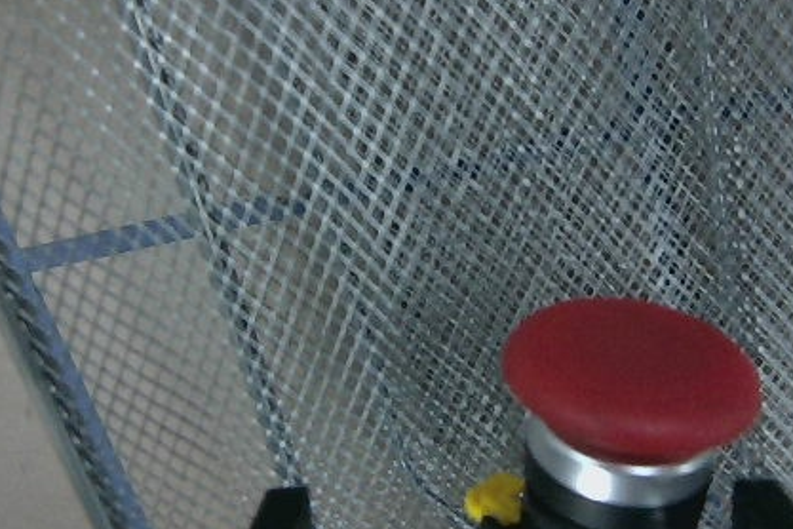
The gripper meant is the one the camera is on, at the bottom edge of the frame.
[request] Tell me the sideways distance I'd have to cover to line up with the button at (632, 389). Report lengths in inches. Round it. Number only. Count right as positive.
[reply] 1
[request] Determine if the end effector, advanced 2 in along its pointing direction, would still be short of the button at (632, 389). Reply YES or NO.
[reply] NO
